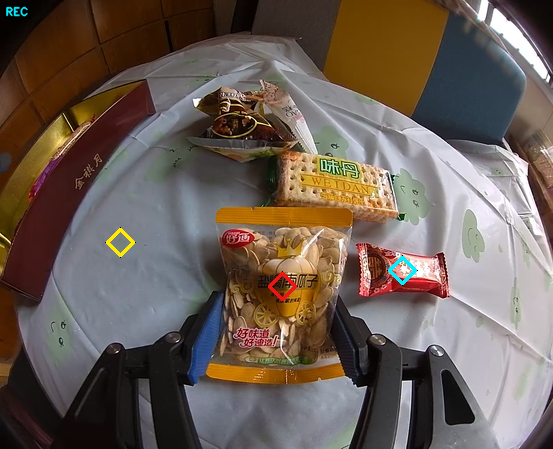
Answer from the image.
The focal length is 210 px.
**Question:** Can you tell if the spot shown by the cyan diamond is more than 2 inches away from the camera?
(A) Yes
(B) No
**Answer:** (A) Yes

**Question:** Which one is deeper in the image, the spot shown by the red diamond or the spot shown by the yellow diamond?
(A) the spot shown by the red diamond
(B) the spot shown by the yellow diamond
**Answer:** (B) the spot shown by the yellow diamond

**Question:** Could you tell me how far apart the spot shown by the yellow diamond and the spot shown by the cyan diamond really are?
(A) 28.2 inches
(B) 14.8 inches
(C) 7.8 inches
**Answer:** (C) 7.8 inches

